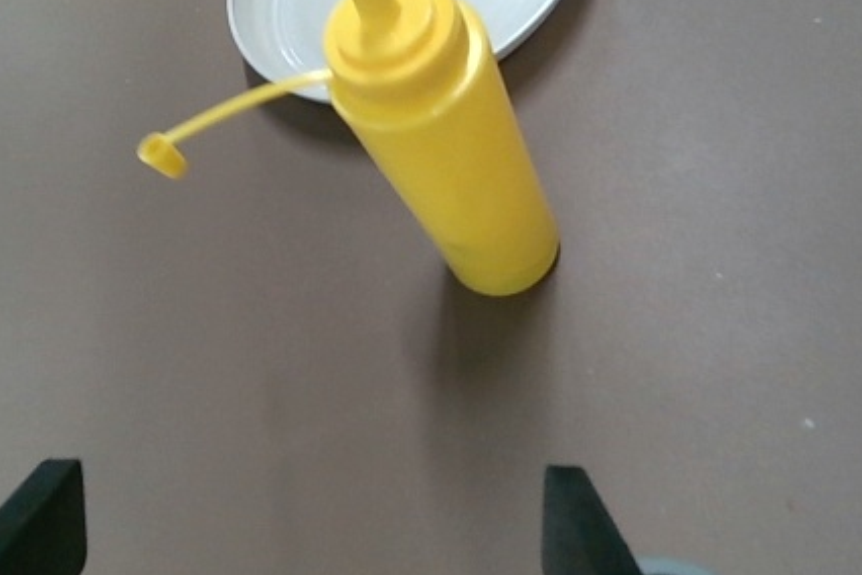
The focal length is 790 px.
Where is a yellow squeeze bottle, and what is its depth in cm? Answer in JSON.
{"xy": [415, 84], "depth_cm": 20.1}
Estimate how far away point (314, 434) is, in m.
0.324
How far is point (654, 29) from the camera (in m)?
0.355
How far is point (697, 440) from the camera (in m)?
0.271
